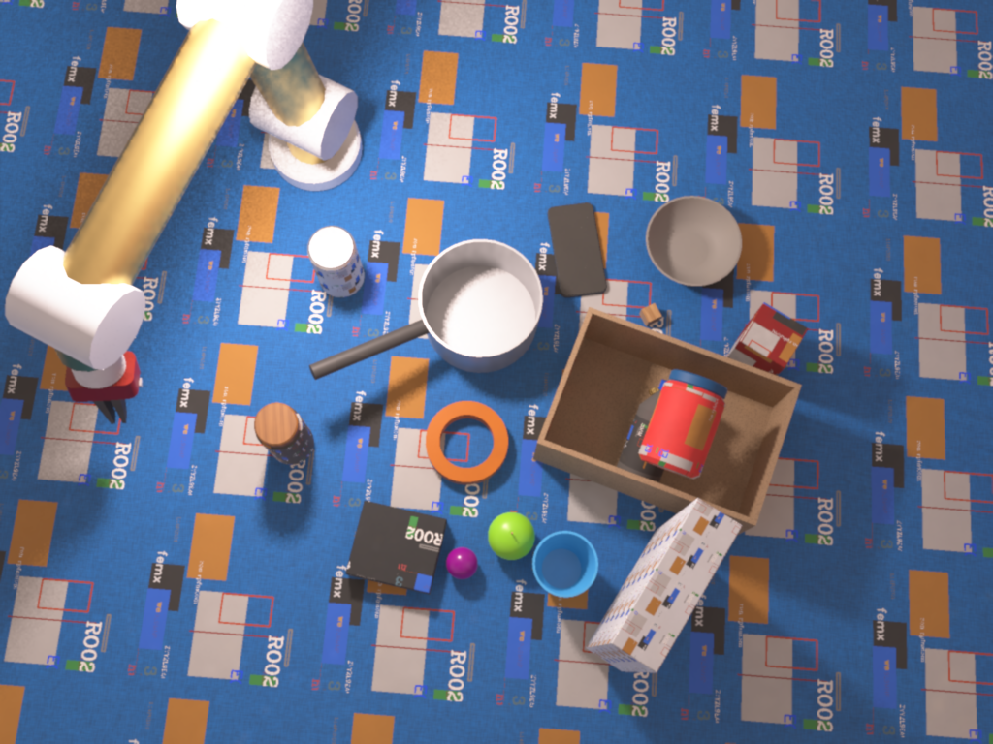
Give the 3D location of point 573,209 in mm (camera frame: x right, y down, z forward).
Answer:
(115, -242, 1667)

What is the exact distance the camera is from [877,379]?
1.615 metres

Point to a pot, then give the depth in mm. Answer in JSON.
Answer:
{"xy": [465, 311], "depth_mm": 1630}

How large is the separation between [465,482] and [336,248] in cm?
36.8

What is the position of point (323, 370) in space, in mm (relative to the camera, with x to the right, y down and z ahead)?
(-229, -2, 1483)

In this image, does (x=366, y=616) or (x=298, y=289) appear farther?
(x=298, y=289)

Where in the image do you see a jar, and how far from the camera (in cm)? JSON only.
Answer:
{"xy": [283, 433], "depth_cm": 144.6}

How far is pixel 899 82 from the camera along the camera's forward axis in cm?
173.6

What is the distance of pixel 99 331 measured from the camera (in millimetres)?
1244

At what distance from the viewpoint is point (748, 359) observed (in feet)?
5.093

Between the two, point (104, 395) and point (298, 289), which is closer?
point (104, 395)

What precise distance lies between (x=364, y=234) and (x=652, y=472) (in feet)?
1.804

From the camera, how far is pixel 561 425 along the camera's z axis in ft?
5.214

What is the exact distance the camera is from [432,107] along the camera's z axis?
67.58 inches

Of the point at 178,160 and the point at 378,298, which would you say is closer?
the point at 178,160

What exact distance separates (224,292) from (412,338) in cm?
31.2

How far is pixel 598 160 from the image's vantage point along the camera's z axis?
169.7cm

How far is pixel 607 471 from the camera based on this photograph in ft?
4.813

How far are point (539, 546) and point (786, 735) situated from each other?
41.6 cm
